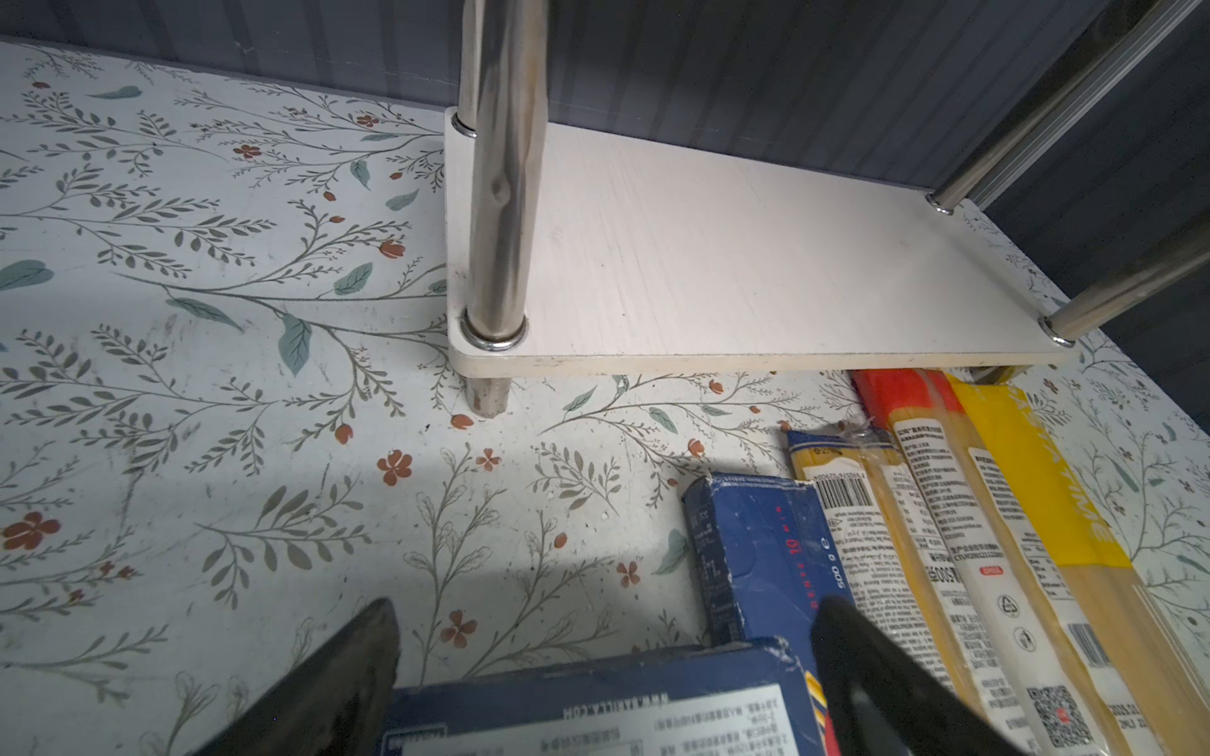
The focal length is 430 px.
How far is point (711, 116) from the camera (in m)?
0.515
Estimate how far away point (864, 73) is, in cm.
51.7
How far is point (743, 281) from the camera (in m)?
0.272
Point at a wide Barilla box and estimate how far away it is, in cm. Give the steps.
Pixel: (771, 568)
Edges: (710, 627), (851, 596)
Size in the image = sqrt((851 - 710)^2 + (627 - 596)^2) = 144 px
Real size ≈ 7.1 cm
Depth = focal length * real size / size in the image = 430 * 7.1 / 144 = 21.2 cm
